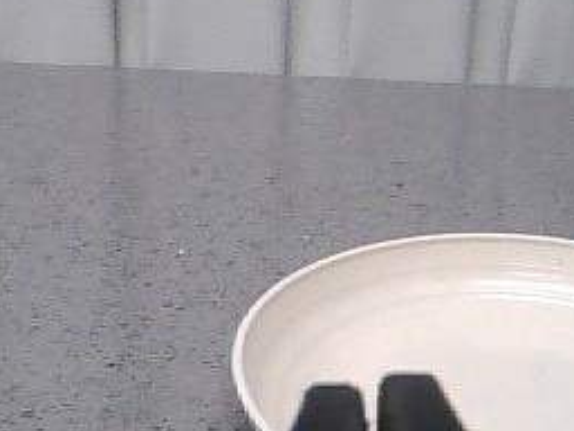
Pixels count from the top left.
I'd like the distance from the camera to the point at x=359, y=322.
It's roughly 40.0 centimeters from the lens.
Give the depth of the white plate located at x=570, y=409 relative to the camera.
Its depth is about 35.8 centimeters.
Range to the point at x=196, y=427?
Roughly 36.1 centimeters.
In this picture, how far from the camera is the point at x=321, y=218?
The point at x=321, y=218 sits about 52.9 centimeters away.
